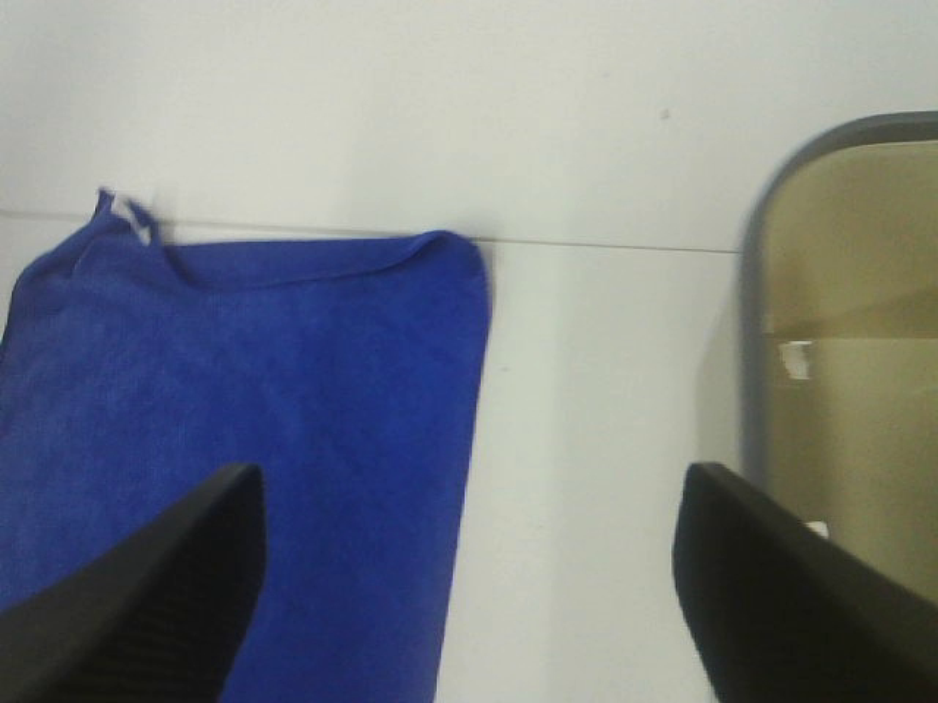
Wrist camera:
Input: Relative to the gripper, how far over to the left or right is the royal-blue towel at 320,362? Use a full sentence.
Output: The TCP must translate sideways to align with the royal-blue towel at 320,362, by 89 millimetres left.
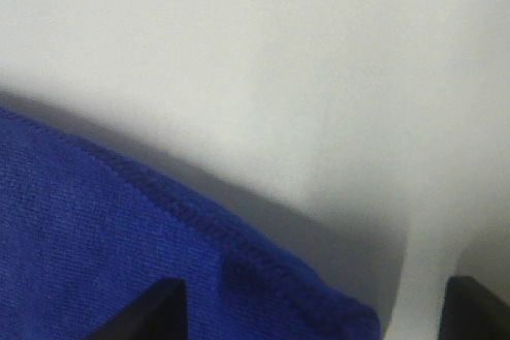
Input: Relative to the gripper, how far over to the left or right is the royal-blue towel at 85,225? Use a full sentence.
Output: The TCP must translate sideways to align with the royal-blue towel at 85,225, by 65 millimetres left.
